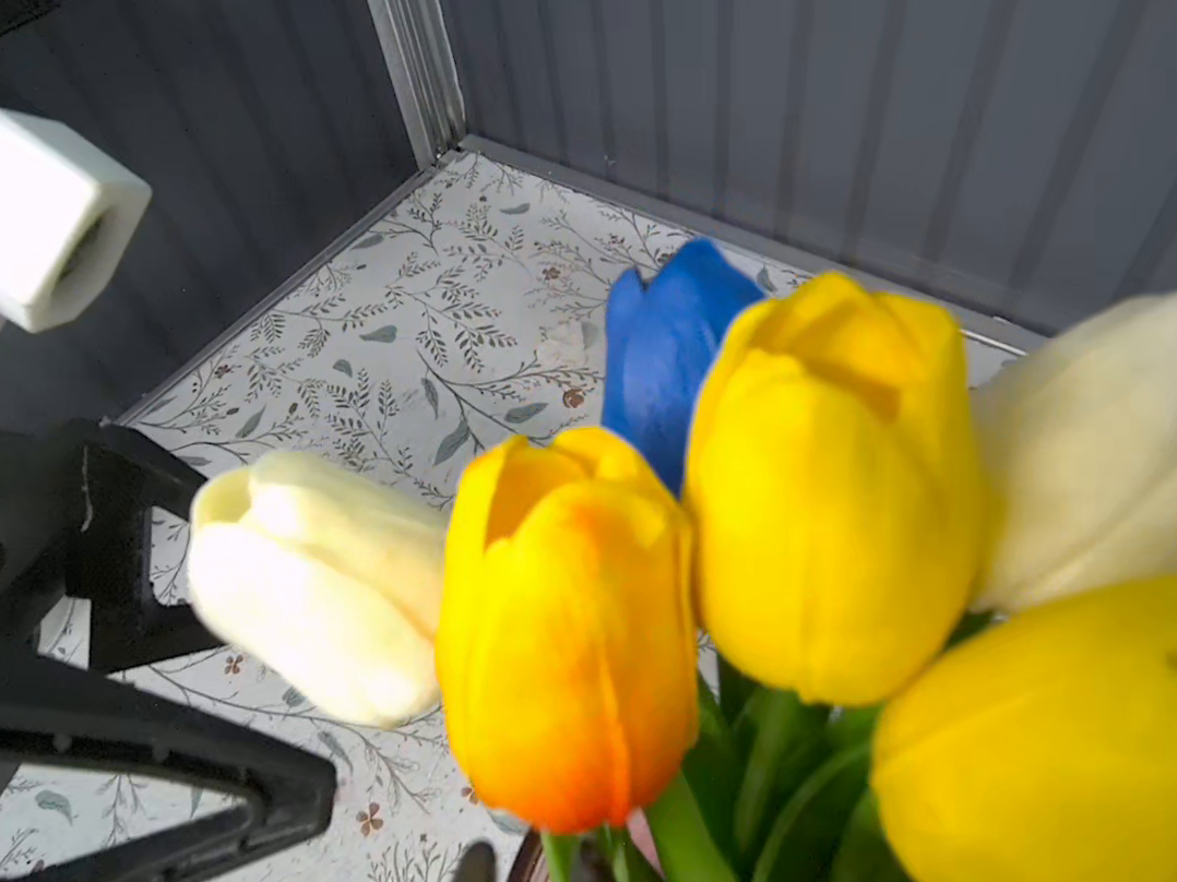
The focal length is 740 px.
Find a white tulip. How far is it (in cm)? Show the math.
Pixel: (318, 583)
Opposite edges: (313, 704), (316, 456)
Size in pixels = √((316 − 313)² + (704 − 456)²) = 248 px
Physical size ≈ 3.3 cm
Depth = focal length × physical size / size in pixels = 740 × 3.3 / 248 = 9.8 cm
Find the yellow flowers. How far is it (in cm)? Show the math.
Pixel: (829, 492)
Opposite edges: (806, 283), (869, 704)
Size in pixels = √((869 − 806)² + (704 − 283)²) = 426 px
Physical size ≈ 4.3 cm
Depth = focal length × physical size / size in pixels = 740 × 4.3 / 426 = 7.5 cm
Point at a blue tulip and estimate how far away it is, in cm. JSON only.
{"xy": [656, 345], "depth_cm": 10.5}
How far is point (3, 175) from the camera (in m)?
0.12
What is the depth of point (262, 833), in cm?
13.3
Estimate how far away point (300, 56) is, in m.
0.63
